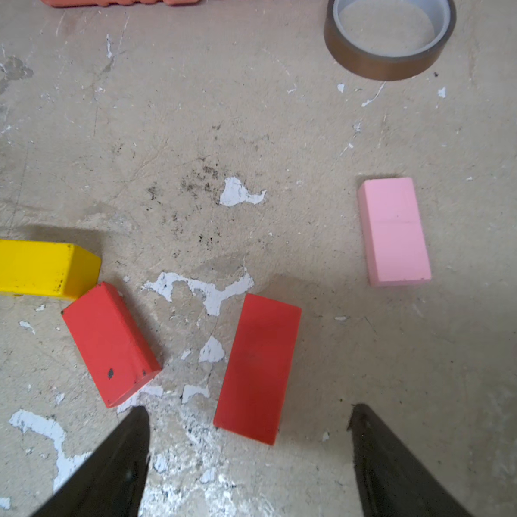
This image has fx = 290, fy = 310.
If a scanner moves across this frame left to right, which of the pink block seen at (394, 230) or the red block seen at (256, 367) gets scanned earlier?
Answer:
the red block
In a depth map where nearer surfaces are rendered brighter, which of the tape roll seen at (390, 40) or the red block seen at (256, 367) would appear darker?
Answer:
the tape roll
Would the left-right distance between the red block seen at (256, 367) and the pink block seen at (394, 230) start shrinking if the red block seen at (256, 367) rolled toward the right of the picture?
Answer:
yes
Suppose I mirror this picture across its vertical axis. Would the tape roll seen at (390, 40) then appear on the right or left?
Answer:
left
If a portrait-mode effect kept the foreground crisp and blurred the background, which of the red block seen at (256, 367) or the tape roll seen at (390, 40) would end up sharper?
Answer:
the red block
